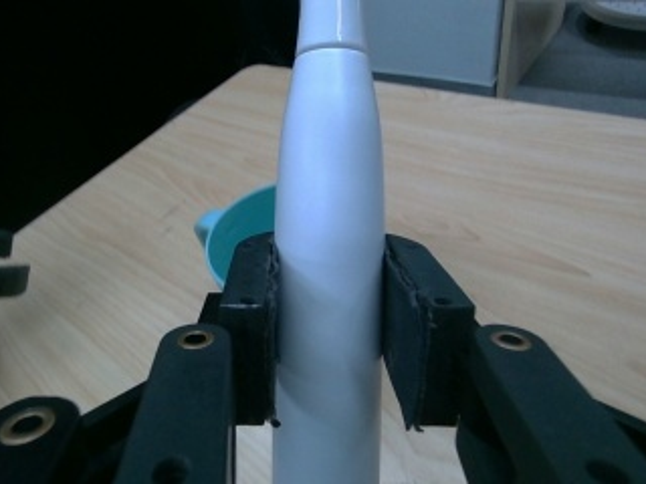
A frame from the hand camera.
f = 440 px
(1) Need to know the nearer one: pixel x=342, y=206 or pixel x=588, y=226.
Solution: Pixel x=342, y=206
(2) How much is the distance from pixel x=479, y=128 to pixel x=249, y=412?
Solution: ~41.0 cm
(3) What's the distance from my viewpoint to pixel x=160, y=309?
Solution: ~34.0 cm
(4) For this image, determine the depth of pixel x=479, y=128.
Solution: ~42.8 cm
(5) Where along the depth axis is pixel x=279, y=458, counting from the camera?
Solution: ~9.6 cm
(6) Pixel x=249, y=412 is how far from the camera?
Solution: ~7.8 cm
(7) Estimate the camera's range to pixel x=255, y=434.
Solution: ~25.8 cm
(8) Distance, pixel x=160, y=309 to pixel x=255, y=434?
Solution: ~13.5 cm
